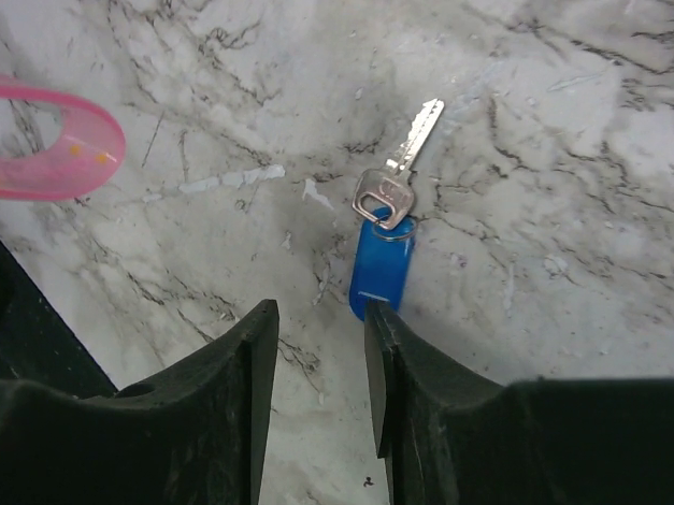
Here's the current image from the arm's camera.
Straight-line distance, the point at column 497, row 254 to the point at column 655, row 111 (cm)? Around 6.5 cm.
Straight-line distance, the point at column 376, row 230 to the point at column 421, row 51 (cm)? Around 7.0 cm.
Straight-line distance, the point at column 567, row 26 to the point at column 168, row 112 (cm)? Around 17.8 cm.
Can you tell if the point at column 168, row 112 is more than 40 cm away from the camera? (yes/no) no
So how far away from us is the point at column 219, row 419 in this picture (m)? About 0.074 m from the camera.
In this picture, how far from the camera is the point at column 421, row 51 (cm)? 15.8 cm, roughly.
